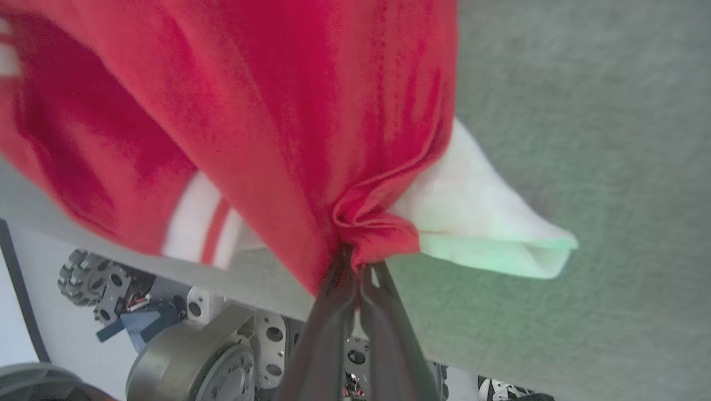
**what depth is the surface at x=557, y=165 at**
3.6 in.

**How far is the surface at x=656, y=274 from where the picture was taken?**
3.7 in.

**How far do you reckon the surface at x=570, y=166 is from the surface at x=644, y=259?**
1.7 in.

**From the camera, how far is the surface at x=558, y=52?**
3.1 in.

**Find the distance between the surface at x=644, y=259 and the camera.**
3.7 in.

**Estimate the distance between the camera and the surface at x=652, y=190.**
3.4 in.

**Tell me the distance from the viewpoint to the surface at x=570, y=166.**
3.5 in.

